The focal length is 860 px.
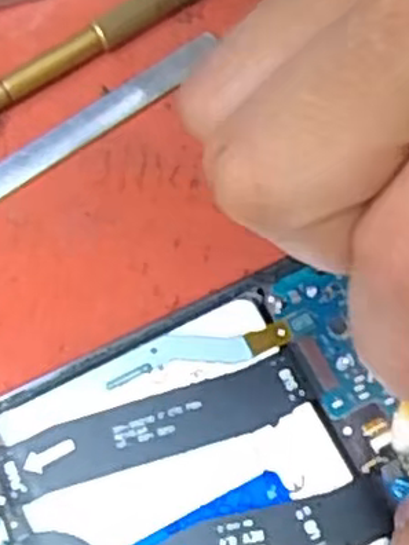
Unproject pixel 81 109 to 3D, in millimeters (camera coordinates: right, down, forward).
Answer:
(-32, -43, 223)

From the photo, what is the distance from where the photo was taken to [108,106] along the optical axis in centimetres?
22.1

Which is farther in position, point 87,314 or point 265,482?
point 87,314

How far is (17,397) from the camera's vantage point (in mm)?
188

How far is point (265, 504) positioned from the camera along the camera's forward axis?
0.586 ft

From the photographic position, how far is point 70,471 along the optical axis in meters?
0.18

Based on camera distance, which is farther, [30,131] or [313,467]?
[30,131]

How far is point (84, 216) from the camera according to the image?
0.21 metres

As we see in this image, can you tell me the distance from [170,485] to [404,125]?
9.3 cm

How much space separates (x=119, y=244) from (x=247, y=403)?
0.167ft

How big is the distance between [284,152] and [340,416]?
0.259 ft

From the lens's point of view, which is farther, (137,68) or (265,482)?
(137,68)

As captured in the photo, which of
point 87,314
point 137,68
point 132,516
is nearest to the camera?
point 132,516

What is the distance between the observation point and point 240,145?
129mm

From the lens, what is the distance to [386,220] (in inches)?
5.07

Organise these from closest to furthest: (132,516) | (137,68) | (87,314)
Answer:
1. (132,516)
2. (87,314)
3. (137,68)

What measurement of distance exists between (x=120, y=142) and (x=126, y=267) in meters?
0.03

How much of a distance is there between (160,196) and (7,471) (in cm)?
7.4

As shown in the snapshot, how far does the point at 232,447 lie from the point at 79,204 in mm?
71

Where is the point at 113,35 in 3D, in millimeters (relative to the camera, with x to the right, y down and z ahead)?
(-24, -63, 223)

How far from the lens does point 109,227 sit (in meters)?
0.21

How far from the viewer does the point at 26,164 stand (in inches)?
8.48

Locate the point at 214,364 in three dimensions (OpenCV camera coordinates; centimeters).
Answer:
(0.2, 2.0, 19.0)
